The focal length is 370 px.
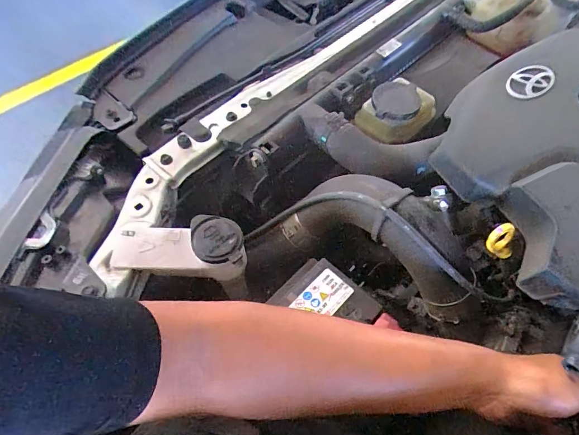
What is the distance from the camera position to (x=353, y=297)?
0.394 m

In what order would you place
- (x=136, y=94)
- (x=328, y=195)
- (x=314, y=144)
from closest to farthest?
(x=328, y=195) → (x=314, y=144) → (x=136, y=94)

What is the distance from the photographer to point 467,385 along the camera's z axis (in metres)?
0.284

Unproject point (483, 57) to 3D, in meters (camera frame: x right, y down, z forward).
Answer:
(0.325, -0.267, 0.609)

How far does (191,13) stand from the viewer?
645 millimetres

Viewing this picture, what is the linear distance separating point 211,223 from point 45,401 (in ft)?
0.697

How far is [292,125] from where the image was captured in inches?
19.45

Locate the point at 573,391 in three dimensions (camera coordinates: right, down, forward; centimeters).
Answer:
(22.6, 13.8, 26.7)

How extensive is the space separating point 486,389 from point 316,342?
0.151 metres

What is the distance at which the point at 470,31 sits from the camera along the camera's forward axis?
1.980ft

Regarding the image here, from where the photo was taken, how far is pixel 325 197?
0.440m

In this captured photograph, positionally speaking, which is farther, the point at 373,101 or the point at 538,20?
the point at 538,20

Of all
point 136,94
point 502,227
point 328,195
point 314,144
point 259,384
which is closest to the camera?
point 259,384

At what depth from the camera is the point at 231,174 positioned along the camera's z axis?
49.7cm

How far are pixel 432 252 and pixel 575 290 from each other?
0.124 metres

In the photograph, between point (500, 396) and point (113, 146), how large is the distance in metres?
0.525

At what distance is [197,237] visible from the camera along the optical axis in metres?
0.399

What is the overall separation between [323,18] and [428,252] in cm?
47.8

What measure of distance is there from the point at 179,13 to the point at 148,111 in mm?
229

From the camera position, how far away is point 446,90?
23.86 inches

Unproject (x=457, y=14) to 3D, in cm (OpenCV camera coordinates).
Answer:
(27.5, -32.8, 59.8)

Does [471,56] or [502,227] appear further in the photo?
[471,56]

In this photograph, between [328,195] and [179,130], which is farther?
[179,130]
